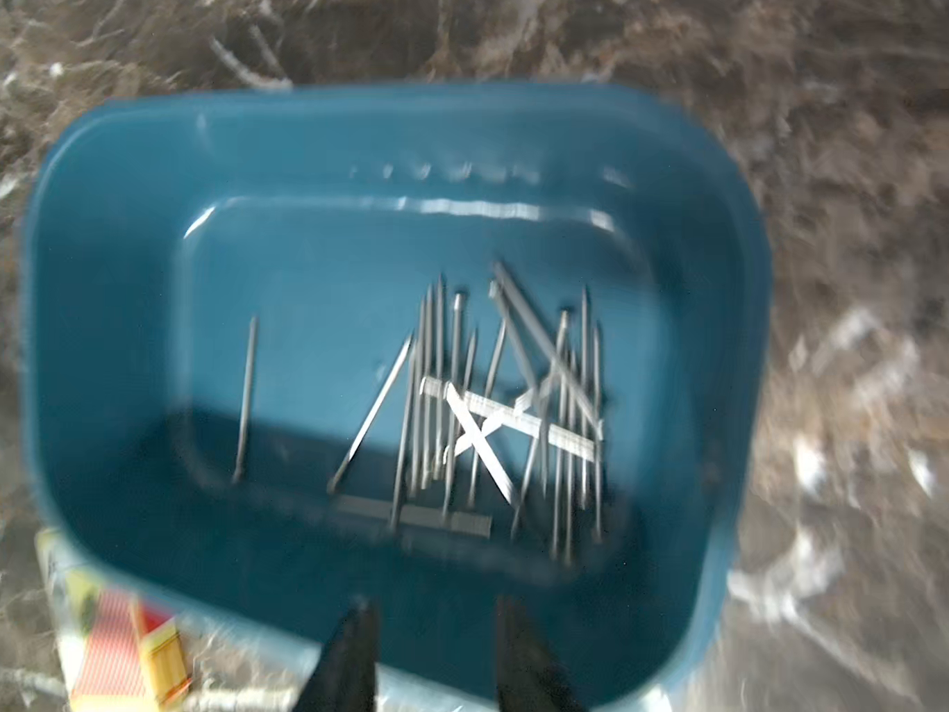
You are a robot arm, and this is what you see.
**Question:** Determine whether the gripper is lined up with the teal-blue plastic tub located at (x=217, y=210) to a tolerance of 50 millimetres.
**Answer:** No.

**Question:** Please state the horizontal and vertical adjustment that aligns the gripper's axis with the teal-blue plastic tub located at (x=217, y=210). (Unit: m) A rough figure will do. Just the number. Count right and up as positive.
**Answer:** (-0.10, 0.05)

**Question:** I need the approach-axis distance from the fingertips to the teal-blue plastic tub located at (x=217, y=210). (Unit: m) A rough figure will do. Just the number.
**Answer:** 0.16

